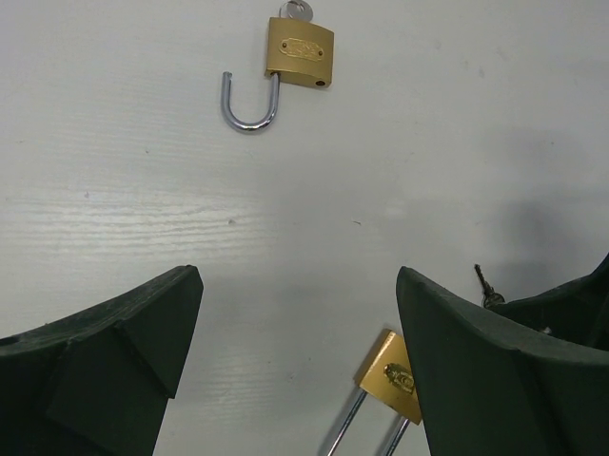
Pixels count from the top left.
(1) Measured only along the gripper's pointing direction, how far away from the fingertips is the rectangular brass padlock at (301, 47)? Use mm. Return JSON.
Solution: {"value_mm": 181}
